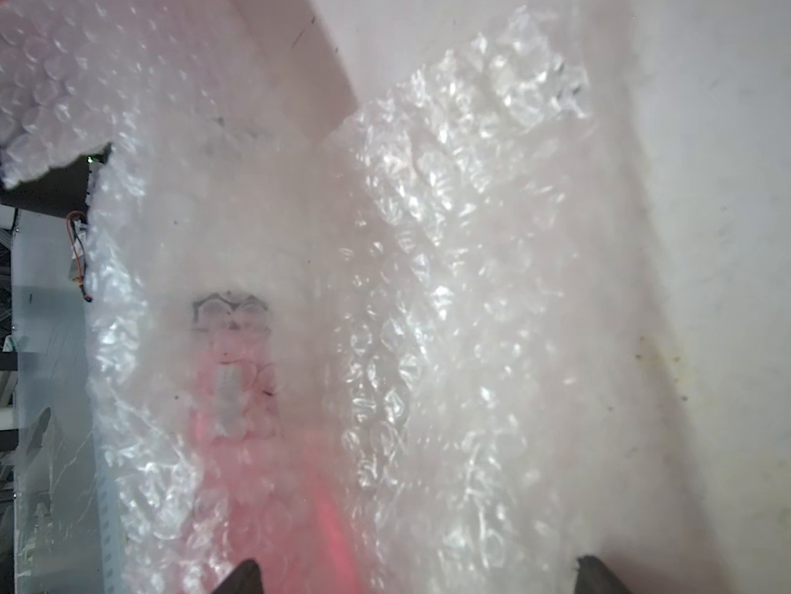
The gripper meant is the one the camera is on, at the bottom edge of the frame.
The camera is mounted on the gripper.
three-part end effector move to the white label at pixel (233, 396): 63 mm to the left, 14 mm up and 50 mm forward
